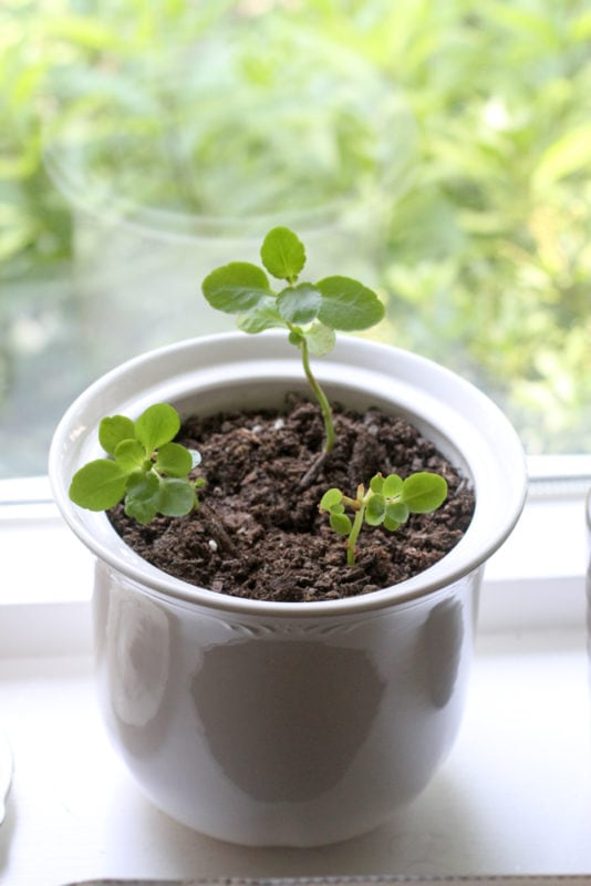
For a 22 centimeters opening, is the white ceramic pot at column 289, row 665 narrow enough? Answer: Yes.
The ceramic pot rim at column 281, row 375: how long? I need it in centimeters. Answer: Around 13.7 centimeters, longest side.
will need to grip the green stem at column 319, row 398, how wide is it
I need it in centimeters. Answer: Around 0.3 centimeters, I'd say.
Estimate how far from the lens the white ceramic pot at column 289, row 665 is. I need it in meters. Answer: Roughly 0.468 meters.
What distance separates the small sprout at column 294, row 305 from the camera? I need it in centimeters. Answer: The small sprout at column 294, row 305 sits about 49.2 centimeters away.
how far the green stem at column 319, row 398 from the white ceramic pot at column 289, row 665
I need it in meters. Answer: Somewhere around 0.084 meters.
